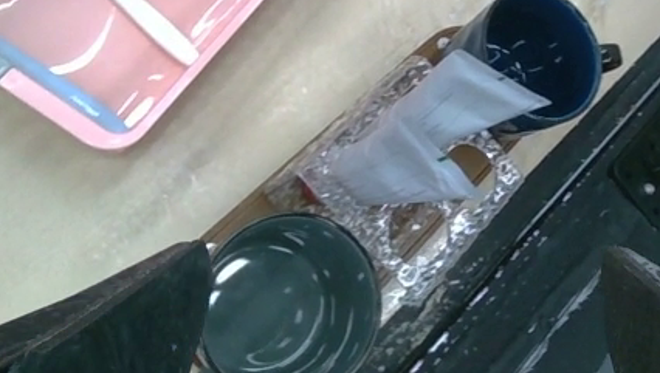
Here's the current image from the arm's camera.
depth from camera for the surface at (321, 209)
358 mm.
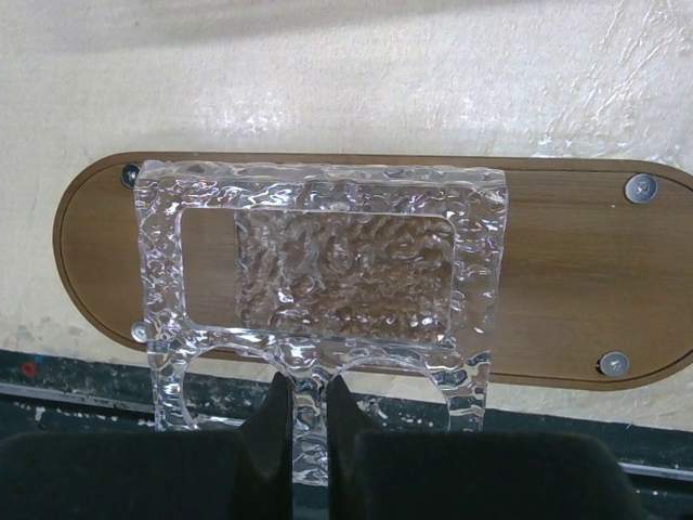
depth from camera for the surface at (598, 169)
192 mm.
